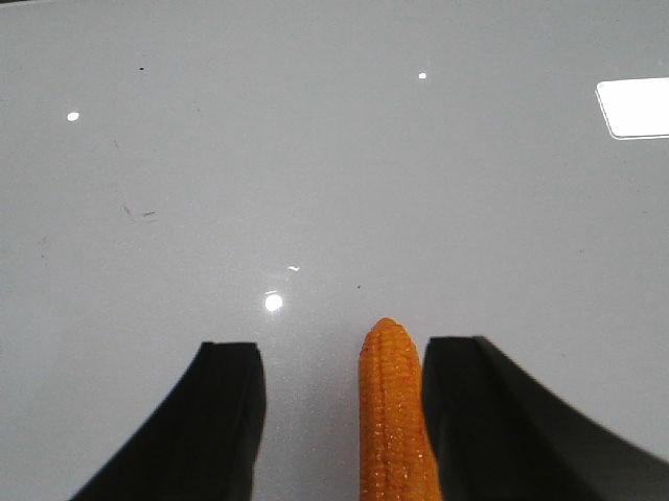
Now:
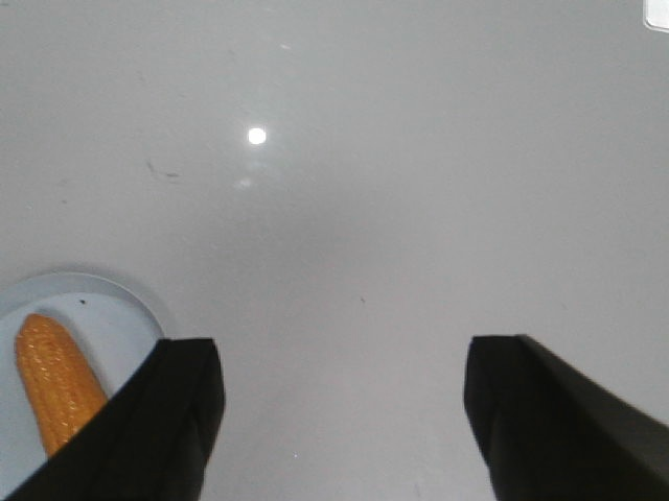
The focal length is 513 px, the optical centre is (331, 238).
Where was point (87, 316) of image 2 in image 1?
[60, 356]
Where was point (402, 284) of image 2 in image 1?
[394, 262]
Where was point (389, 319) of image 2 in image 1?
[386, 298]
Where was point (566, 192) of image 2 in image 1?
[541, 153]
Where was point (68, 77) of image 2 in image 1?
[52, 158]
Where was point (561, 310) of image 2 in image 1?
[572, 253]
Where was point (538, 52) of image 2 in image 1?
[480, 58]
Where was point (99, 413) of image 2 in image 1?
on the gripper
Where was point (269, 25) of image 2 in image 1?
[232, 88]
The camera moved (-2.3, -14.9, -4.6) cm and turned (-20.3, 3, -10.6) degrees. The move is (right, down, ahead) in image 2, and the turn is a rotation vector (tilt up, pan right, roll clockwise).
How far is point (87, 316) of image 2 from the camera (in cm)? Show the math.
In image 1: (60, 356)
Lens distortion: small
With the camera's turn undone = (60, 356) rotated by (20.3, -3, 10.6) degrees = (24, 118)
Shift in y = 118 - 316 = -198 px
Pixels from centre = 118 - 238 = -120 px
Depth = (focal length × move down - pixels from centre × move ahead) / shift = (513 × (-14.9) - (-120) × (-4.6)) / (-198) = (-7643.7 - 552) / (-198) = -8195.7 / (-198) = 41.4 cm
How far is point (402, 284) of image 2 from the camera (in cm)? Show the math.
In image 1: (394, 262)
Lens distortion: small
With the camera's turn undone = (394, 262) rotated by (20.3, -3, 10.6) degrees = (381, 86)
Shift in y = 86 - 284 = -198 px
Pixels from centre = 86 - 238 = -152 px
Depth = (focal length × move down - pixels from centre × move ahead) / shift = (513 × (-14.9) - (-152) × (-4.6)) / (-198) = (-7643.7 - 699.2) / (-198) = -8342.9 / (-198) = 42.1 cm
